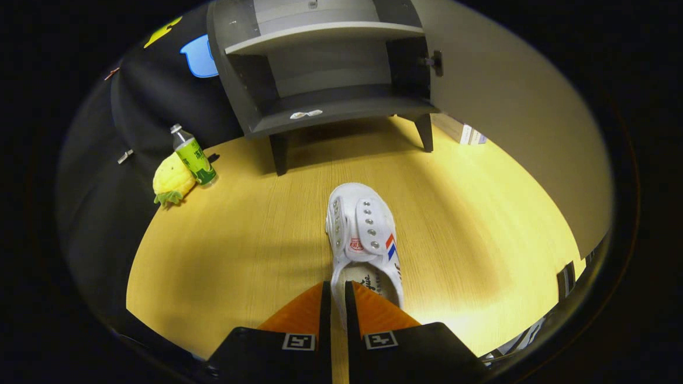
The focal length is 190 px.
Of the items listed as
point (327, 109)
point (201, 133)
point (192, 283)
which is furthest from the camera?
point (201, 133)

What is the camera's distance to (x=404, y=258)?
0.743ft

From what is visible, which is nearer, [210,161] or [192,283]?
[192,283]

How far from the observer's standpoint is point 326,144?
460 mm

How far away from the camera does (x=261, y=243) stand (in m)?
0.27

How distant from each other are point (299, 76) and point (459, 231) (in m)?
0.57

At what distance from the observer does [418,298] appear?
0.18 metres

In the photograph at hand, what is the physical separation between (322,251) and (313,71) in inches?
20.82

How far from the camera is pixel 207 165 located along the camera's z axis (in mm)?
377

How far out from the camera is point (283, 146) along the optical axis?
0.37 meters

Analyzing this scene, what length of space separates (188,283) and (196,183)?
330 mm

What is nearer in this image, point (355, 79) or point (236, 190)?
point (236, 190)

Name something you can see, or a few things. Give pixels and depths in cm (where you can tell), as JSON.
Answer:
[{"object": "yellow pineapple plush", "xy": [171, 178]}, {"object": "green-labelled bottle", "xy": [193, 154], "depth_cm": 32.7}, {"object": "plain beige panel", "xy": [513, 104]}, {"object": "pale wood-grain tabletop", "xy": [238, 232], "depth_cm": 28.6}]

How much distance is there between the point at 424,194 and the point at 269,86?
0.45 metres

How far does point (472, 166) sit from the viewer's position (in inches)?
13.74

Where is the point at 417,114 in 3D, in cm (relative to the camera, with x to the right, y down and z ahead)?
(15.0, -17.7, 33.2)

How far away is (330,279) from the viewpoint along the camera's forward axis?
0.708 feet

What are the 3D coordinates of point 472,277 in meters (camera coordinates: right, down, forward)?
(0.177, 0.125, 0.186)
